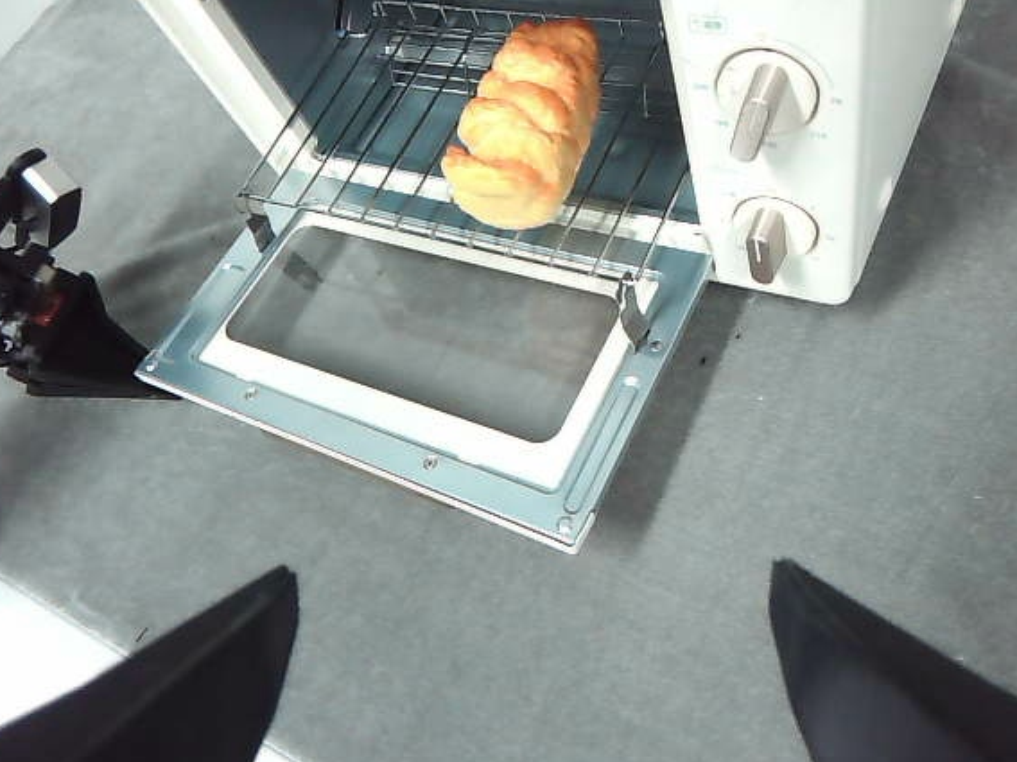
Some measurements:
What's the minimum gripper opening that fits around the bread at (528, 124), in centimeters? Around 5.6 cm.
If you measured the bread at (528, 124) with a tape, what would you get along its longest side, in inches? Around 4.1 in.
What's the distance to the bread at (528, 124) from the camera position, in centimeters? Around 36.0 cm.
